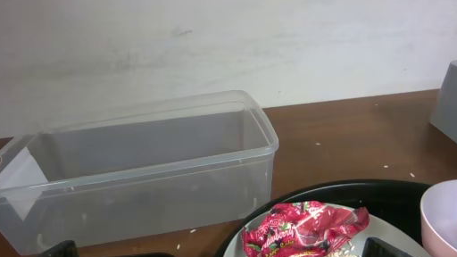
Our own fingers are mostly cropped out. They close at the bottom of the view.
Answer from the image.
**Question:** Is the plate at (379, 230) within a radius of 5.3 in around the gripper fingertips?
**Answer:** no

